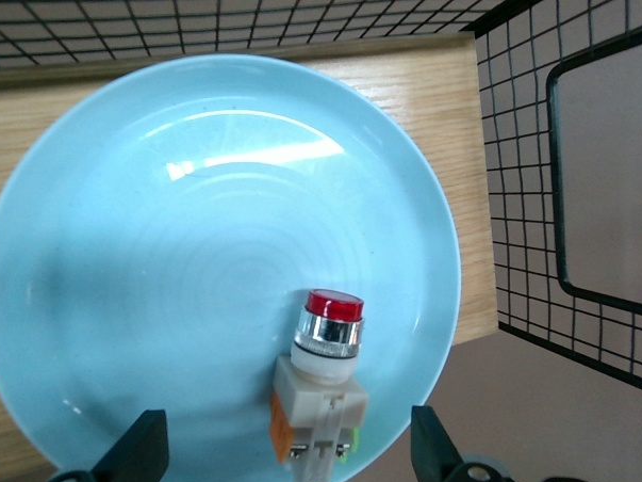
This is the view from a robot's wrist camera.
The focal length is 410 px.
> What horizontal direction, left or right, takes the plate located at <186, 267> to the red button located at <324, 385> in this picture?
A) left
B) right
B
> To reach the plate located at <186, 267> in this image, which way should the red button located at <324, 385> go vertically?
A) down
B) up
B
